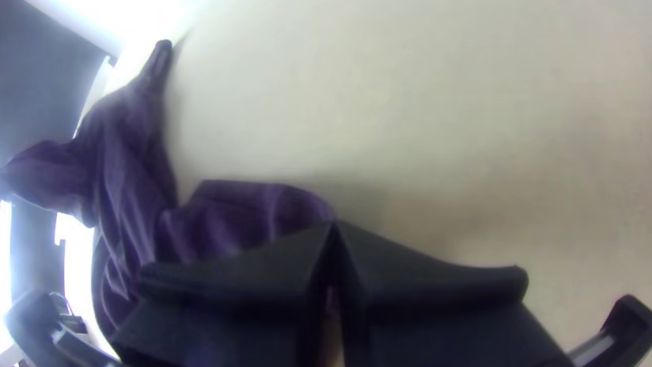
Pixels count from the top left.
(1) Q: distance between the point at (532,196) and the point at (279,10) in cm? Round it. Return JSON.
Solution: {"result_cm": 24}
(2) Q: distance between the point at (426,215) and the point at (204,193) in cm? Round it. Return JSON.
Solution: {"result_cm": 14}
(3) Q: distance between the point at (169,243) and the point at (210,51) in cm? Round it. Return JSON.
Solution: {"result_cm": 20}
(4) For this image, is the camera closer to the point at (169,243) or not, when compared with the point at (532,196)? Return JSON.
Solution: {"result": false}
